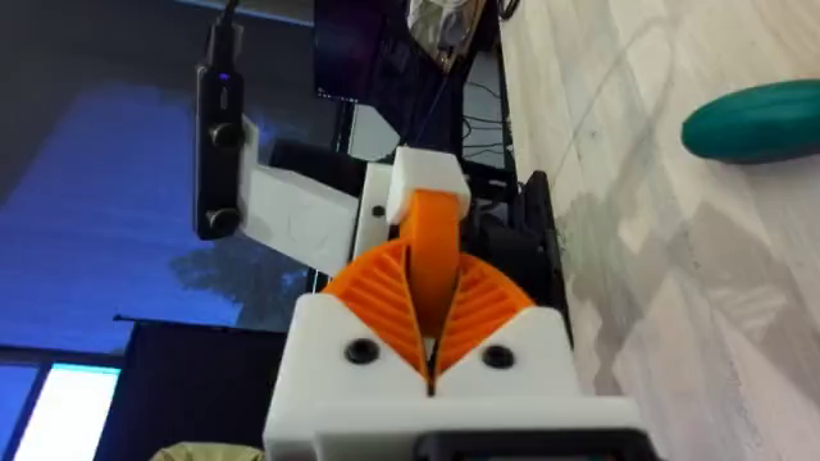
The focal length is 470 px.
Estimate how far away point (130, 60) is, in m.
2.747
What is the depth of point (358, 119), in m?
2.555
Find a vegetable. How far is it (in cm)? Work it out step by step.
Location: (756, 121)
Edge pixels: (747, 88), (757, 163)
Span in pixels = √((757 - 747)² + (163 - 88)²) = 76 px
True span ≈ 3.6 cm
Distance = focal length · true span / span in pixels = 470 · 3.6 / 76 = 22.3 cm
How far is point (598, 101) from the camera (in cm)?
40.9
